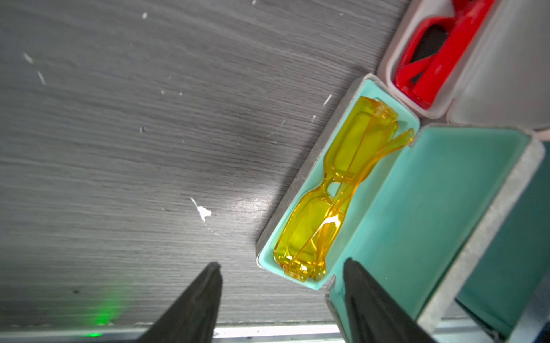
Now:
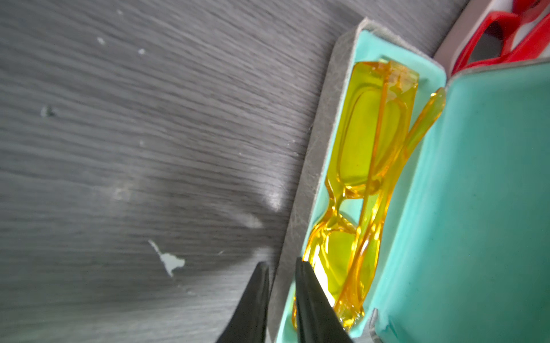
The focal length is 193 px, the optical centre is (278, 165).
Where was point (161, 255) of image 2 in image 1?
[198, 207]
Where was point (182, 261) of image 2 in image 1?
[210, 212]
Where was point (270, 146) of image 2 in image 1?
[257, 137]
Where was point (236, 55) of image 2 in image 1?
[229, 86]
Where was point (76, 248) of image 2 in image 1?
[156, 200]
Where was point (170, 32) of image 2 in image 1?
[194, 81]
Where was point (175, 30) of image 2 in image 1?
[196, 80]
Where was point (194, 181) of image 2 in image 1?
[213, 162]
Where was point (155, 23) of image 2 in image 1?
[186, 79]
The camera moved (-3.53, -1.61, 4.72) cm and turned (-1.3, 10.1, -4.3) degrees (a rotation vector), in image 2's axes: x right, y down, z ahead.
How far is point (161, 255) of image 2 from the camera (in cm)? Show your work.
In image 1: (198, 207)
Lens distortion: small
With the camera's turn undone = (198, 207) rotated by (1.3, -10.1, 4.3) degrees = (152, 198)
Disparity in y = 198 − 255 = -57 px
Pixels from centre = 198 − 165 = 33 px
Depth = (focal length × move down − pixels from centre × move ahead) / disparity = (193 × (-1.61) − 33 × 4.72) / (-57) = (-310.73 − 155.76) / (-57) = -466.49 / (-57) = 8.2 cm
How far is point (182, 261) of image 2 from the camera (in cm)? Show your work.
In image 1: (210, 212)
Lens distortion: small, but non-square pixels can throw off triangulation
Depth by eye ≈ 8.8 cm
